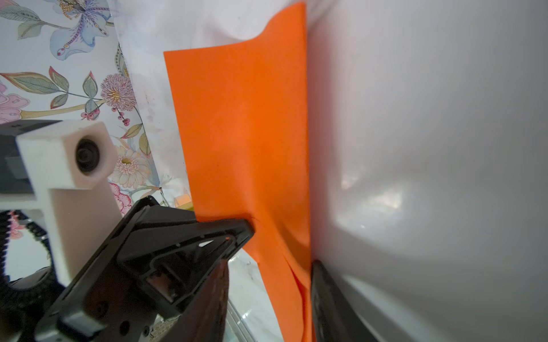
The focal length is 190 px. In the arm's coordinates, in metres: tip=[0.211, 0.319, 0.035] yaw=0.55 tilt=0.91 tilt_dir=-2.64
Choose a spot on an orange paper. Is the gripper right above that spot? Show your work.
Orange paper: at (238, 86)
Going straight down, the gripper lands at: (288, 253)
Error right in the image ≈ -0.040 m
Error up in the image ≈ 0.078 m
Image right, in the arm's axes = (cos(yaw), sin(yaw)) = (cos(0.55), sin(0.55)) = (0.853, 0.523)
Image up, in the arm's axes = (-sin(yaw), cos(yaw)) = (-0.523, 0.853)
Move = error right × image right + error up × image up = -0.040 × (0.853, 0.523) + 0.078 × (-0.523, 0.853) = (-0.075, 0.046) m
Target = tip + move = (0.211, 0.319) + (-0.075, 0.046) = (0.136, 0.365) m
Distance to move = √((-0.075)² + 0.046²) = 0.088 m
Lined up (within 0.02 m)? 0.088 ≥ 0.02, so no
